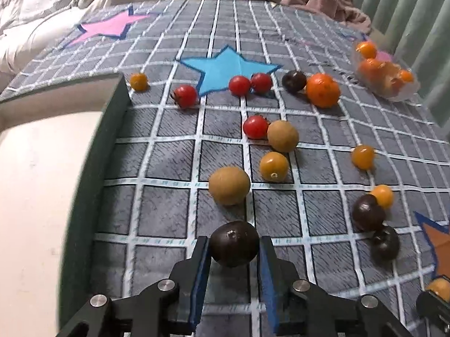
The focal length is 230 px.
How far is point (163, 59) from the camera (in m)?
0.244
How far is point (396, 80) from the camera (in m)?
0.232
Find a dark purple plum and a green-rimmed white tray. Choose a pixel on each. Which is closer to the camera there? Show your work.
Dark purple plum: at (234, 248), depth ≈ 10.8 cm
Green-rimmed white tray: at (101, 169), depth ≈ 14.8 cm
Depths: 10.8 < 14.8
Closer: dark purple plum
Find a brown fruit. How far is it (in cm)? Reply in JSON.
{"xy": [229, 185], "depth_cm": 13.9}
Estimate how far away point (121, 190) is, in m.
0.148
